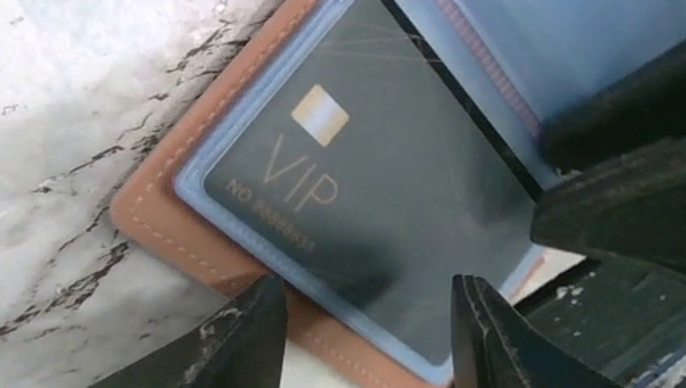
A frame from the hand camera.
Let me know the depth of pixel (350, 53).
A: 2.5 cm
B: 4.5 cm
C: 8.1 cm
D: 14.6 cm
D
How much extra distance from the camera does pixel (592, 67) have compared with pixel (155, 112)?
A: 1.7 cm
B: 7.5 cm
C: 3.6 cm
C
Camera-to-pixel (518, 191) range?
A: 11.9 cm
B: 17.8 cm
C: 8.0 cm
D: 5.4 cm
B
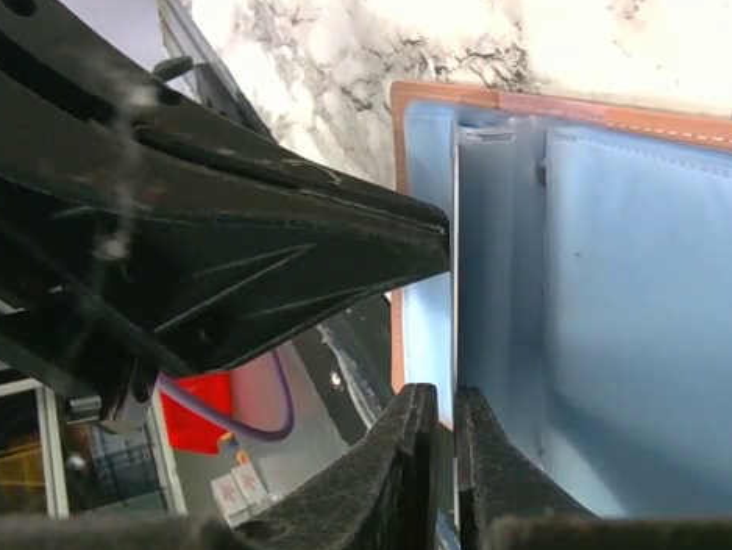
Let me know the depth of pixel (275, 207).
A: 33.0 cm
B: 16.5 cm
B
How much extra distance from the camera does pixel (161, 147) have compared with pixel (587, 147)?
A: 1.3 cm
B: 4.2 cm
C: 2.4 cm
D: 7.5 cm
B
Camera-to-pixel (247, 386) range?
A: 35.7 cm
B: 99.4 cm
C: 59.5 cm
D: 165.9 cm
C
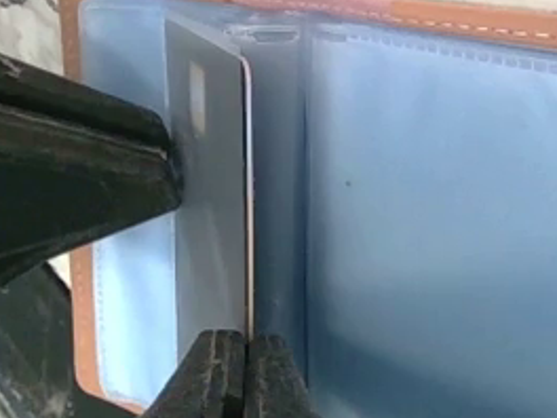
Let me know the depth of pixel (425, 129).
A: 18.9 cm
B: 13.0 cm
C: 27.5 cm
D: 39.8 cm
B
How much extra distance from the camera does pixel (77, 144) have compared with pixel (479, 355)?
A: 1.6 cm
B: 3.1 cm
B
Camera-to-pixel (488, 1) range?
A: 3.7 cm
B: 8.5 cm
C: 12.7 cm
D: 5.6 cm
C
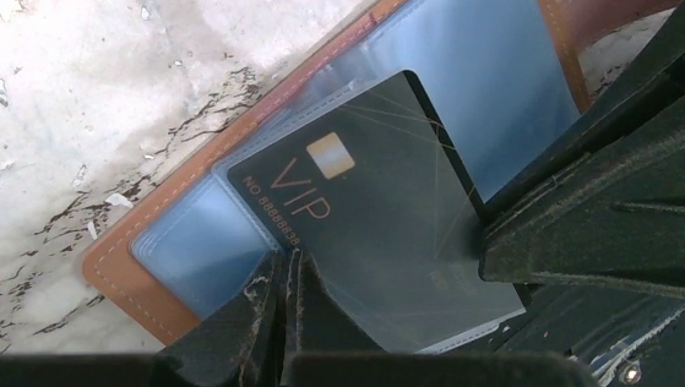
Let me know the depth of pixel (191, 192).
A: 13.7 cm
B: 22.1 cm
A
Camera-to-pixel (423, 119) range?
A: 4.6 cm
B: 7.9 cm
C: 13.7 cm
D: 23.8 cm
C
